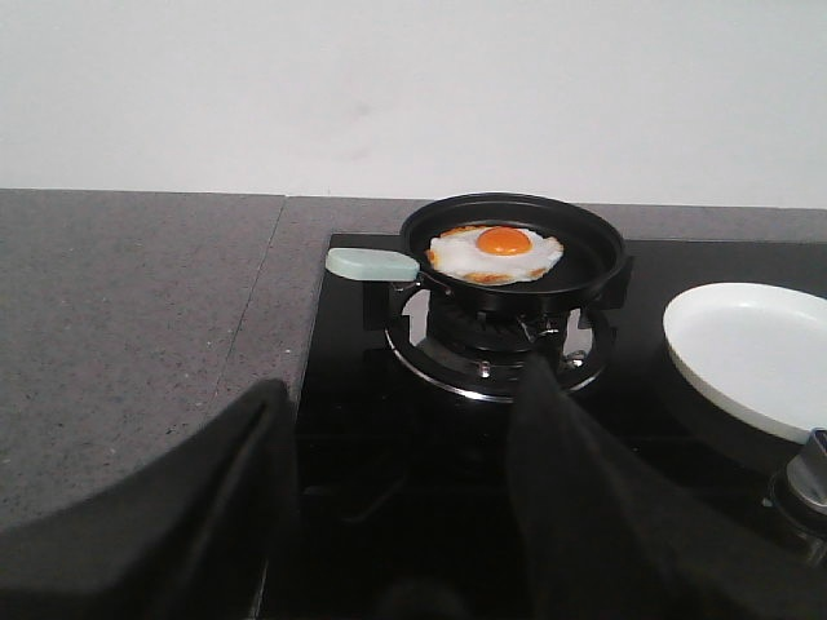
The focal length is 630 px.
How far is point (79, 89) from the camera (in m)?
0.666
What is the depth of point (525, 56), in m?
0.662
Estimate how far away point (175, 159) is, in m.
0.710
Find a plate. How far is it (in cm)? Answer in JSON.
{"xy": [747, 342], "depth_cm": 50.6}
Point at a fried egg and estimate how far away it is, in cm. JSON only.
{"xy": [481, 255], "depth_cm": 47.2}
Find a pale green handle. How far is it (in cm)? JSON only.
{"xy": [354, 264], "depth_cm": 37.0}
